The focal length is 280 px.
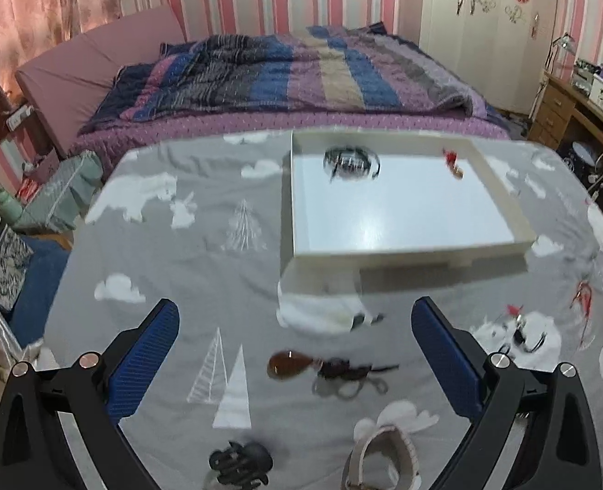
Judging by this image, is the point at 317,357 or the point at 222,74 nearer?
the point at 317,357

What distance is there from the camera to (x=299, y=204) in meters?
0.37

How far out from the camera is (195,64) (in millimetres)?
1349

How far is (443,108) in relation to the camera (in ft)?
3.39

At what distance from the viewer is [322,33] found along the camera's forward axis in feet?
6.18

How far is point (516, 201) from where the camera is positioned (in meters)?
0.38

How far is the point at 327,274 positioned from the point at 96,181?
1.27m

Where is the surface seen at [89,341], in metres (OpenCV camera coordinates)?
(-0.235, 0.114, 0.241)

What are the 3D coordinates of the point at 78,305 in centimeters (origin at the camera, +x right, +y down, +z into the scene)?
(-27.3, 8.2, 26.6)

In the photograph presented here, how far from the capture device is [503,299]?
0.905ft

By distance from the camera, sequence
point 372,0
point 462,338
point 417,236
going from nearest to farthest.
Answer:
1. point 462,338
2. point 417,236
3. point 372,0

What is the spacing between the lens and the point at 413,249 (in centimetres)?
28.1

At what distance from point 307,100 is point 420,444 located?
1.16m

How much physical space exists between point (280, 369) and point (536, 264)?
0.37 metres

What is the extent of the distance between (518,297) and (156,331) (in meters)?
0.37

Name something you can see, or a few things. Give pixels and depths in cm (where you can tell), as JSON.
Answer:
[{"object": "white tray", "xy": [409, 246]}, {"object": "dark bracelet", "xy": [351, 162]}, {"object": "beige watch strap", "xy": [381, 467]}, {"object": "small red-and-amber pendant", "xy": [452, 163], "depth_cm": 42.4}, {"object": "dark cord", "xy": [326, 369]}]

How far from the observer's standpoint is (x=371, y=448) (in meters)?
0.20

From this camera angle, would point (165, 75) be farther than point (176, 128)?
Yes
